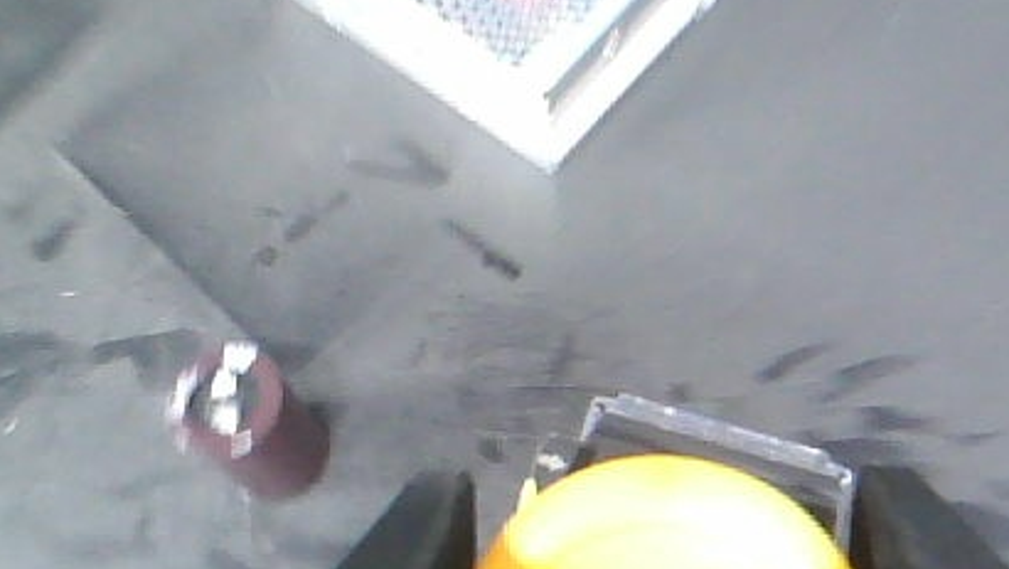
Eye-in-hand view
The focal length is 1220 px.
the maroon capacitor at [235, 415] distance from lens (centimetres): 31.9
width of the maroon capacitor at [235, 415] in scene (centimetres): 2.5
